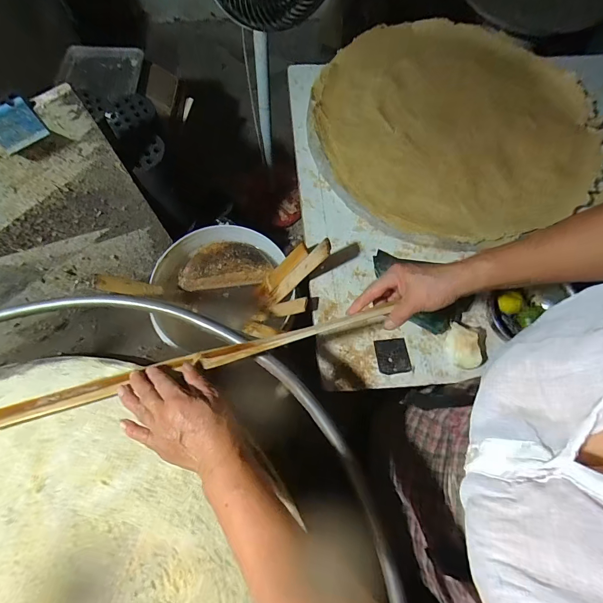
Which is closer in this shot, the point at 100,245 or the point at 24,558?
the point at 24,558

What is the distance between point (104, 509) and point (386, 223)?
64.4 centimetres

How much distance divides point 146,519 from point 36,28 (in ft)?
4.708

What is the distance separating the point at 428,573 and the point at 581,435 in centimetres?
50.2

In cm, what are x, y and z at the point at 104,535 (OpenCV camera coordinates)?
(-22.0, 25.9, 39.9)

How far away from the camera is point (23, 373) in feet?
1.458

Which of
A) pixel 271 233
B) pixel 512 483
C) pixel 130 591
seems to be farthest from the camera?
pixel 271 233

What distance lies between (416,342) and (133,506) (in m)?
0.515

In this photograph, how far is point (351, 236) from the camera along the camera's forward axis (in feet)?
2.446

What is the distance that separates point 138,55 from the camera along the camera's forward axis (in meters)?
1.017

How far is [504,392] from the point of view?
28.1 cm

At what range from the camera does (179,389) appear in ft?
1.262

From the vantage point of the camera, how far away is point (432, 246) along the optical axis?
0.731 meters

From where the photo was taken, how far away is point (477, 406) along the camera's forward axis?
30.0cm

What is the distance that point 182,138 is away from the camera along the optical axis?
1.145m

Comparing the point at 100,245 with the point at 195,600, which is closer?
the point at 195,600

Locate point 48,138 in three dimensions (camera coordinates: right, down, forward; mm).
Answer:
(-389, -252, 510)

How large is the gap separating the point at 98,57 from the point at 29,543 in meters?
1.226

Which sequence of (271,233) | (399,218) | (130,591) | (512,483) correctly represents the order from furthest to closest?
(271,233)
(399,218)
(130,591)
(512,483)

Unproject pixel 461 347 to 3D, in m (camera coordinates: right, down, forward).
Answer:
(0.282, 0.078, 0.652)

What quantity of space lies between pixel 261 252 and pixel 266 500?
1.757ft

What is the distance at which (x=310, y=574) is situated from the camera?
0.910 feet

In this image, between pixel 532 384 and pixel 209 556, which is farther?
pixel 209 556
